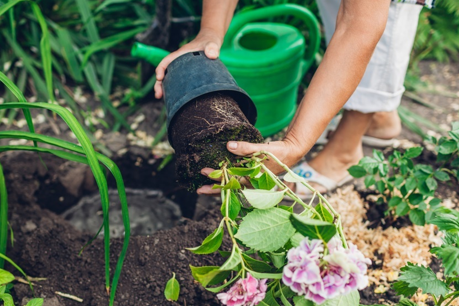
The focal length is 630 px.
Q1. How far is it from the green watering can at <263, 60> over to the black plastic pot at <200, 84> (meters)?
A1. 0.35 metres

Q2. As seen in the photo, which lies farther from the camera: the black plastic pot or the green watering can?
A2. The green watering can

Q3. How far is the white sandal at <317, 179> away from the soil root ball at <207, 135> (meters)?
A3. 0.50 metres

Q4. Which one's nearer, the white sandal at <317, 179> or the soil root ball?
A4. The soil root ball

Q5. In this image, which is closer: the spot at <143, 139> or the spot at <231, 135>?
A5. The spot at <231, 135>

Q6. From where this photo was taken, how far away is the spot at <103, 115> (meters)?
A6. 1.76 metres

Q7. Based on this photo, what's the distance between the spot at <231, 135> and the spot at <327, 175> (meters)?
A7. 0.50 metres

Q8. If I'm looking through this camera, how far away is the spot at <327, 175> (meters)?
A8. 1.54 metres

